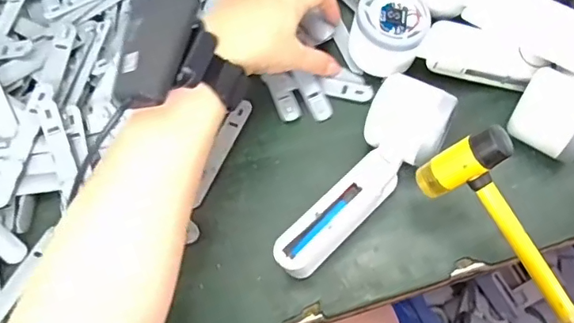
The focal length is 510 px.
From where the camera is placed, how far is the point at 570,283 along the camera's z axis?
0.953 meters

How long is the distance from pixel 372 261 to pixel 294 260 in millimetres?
62

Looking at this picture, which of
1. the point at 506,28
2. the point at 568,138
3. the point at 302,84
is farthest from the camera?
the point at 302,84

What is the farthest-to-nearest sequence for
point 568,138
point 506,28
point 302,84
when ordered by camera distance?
1. point 302,84
2. point 506,28
3. point 568,138

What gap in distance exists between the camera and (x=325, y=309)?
35.5 cm

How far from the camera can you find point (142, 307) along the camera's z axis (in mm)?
296

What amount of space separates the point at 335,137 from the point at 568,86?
17.9cm

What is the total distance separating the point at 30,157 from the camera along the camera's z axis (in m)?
0.411

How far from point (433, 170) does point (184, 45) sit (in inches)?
6.63

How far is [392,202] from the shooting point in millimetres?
379

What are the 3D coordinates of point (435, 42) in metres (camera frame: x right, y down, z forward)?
(0.121, -0.097, 0.399)

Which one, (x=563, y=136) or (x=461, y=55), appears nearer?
(x=563, y=136)

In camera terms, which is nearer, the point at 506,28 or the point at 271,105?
the point at 506,28

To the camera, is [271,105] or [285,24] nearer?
[285,24]

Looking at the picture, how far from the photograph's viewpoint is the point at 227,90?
0.325 m

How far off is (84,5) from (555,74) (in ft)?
1.292

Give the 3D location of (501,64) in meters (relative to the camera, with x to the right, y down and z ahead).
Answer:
(0.171, -0.077, 0.384)

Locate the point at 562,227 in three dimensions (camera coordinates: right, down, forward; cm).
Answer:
(20.4, 5.0, 35.8)

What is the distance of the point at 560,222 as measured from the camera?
0.360 meters

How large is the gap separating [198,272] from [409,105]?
0.630 feet

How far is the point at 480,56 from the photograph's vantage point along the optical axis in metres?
0.388

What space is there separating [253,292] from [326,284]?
5.0 cm

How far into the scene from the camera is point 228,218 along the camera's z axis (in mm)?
393
